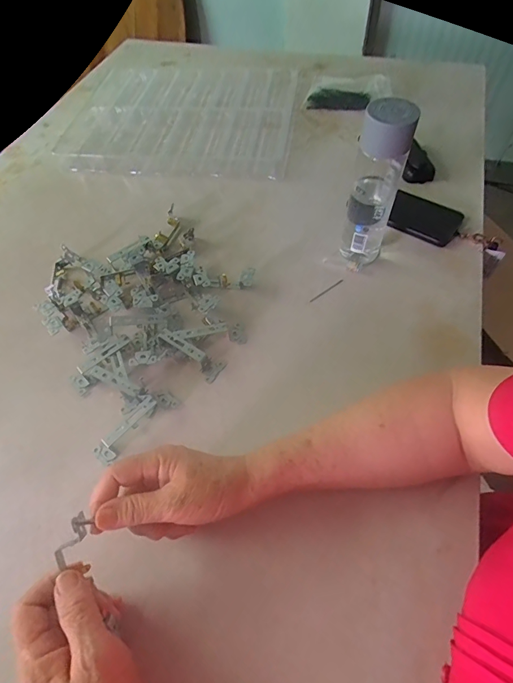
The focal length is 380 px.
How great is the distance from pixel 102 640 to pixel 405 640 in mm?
245

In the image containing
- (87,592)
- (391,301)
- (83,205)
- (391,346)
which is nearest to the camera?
(87,592)

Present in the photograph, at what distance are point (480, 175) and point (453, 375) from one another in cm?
42.6

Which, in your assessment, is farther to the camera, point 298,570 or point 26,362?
point 26,362

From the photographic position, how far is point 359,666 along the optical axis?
12.33 inches

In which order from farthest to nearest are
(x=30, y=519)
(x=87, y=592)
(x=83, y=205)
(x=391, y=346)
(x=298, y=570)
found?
(x=83, y=205)
(x=391, y=346)
(x=30, y=519)
(x=298, y=570)
(x=87, y=592)

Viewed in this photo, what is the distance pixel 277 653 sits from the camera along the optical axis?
32.2 centimetres

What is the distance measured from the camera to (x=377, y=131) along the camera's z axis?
0.399 m

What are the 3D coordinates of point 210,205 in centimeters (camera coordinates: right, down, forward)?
(-7.7, -22.8, 63.1)

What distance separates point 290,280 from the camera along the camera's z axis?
53.1 centimetres

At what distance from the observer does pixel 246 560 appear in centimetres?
35.6

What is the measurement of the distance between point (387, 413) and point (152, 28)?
1912 mm

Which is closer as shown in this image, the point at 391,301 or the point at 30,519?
the point at 30,519

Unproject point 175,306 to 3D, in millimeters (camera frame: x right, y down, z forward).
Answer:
(-110, -47, 510)

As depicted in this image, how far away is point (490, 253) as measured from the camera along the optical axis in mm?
559

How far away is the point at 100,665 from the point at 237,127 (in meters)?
0.802

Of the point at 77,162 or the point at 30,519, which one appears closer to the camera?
the point at 30,519

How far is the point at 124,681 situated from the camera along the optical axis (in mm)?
266

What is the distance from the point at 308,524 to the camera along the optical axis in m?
0.369

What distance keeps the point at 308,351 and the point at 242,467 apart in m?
0.188

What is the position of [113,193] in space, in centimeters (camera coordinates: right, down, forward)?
(-25.5, -26.4, 67.3)

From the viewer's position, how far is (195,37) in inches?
63.56

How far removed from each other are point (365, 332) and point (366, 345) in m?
0.020
